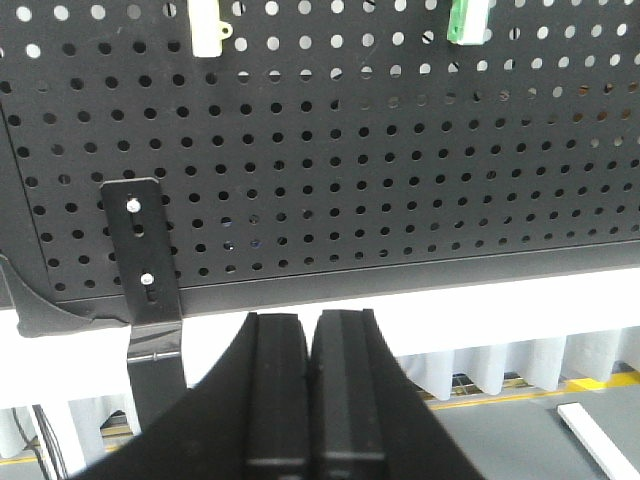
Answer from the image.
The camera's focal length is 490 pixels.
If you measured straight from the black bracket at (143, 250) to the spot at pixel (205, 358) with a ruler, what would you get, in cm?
Roughly 7.2 centimeters in a straight line.
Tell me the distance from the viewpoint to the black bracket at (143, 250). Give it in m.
Around 0.279 meters.
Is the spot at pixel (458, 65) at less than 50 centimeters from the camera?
Yes.
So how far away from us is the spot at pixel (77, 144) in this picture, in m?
0.252 meters, roughly.
